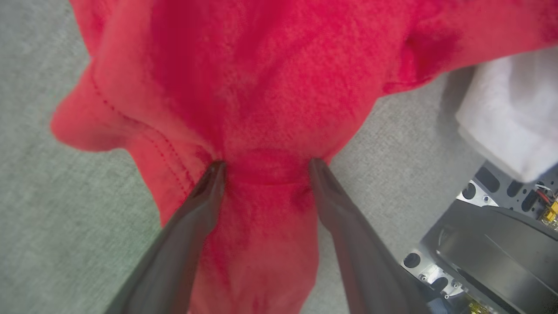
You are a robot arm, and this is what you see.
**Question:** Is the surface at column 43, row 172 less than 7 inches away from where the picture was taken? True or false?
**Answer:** True

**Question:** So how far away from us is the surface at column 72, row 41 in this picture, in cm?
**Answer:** Depth: 7.8 centimetres.

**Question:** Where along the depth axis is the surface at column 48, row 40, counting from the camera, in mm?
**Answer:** 76 millimetres from the camera.

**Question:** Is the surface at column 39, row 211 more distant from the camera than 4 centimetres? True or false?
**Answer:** True

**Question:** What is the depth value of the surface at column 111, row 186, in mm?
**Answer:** Somewhere near 94 millimetres.

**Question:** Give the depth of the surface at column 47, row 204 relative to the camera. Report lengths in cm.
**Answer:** Approximately 8.6 centimetres.

